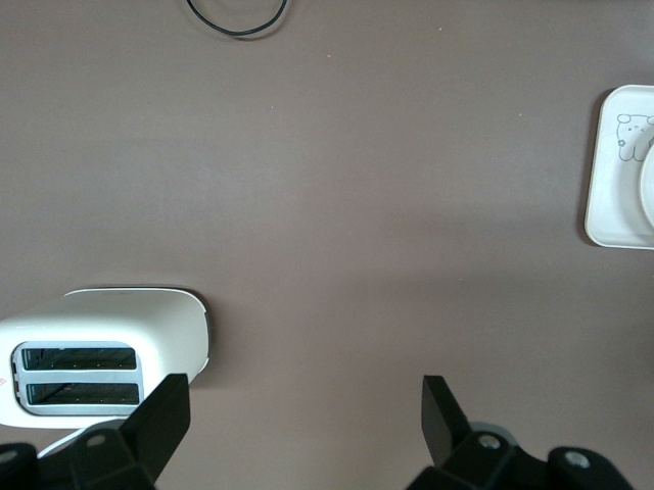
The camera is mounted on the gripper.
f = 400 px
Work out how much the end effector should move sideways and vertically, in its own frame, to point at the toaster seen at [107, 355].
26.4 centimetres to the left; 9.7 centimetres down.
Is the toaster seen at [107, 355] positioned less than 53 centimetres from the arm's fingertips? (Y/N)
Y.
